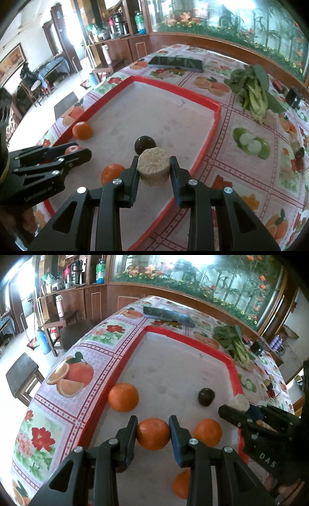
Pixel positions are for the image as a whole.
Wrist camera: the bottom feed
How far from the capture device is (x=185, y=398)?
0.171 meters

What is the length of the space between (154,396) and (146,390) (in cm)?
1.5

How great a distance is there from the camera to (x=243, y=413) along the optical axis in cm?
10.8

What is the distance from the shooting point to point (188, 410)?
0.161 meters

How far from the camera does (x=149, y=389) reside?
166 millimetres

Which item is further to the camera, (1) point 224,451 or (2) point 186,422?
(2) point 186,422

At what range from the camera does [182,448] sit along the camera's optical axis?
0.071 meters

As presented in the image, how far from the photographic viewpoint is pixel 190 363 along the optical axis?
216 millimetres

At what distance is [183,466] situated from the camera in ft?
0.209

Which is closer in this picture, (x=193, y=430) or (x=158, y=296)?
(x=193, y=430)

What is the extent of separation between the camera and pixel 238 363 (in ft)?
0.894

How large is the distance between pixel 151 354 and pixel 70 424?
17.0 cm

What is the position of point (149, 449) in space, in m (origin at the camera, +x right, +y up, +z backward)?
(-0.003, -0.057, -0.099)

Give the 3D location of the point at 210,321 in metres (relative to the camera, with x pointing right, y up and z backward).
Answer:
(0.247, 0.286, -0.404)

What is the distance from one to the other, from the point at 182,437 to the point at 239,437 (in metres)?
0.131

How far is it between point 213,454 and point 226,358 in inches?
8.85
